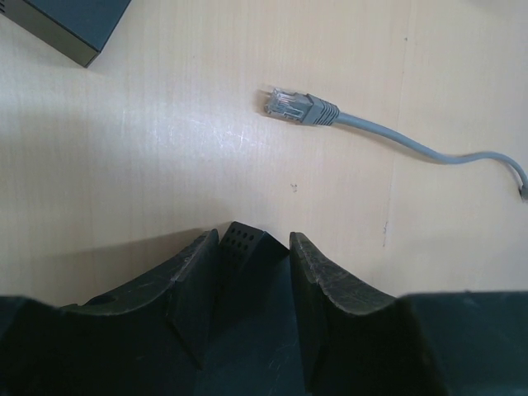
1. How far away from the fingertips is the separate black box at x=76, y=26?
4.0 in
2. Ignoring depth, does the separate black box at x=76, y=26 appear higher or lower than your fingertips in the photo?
higher
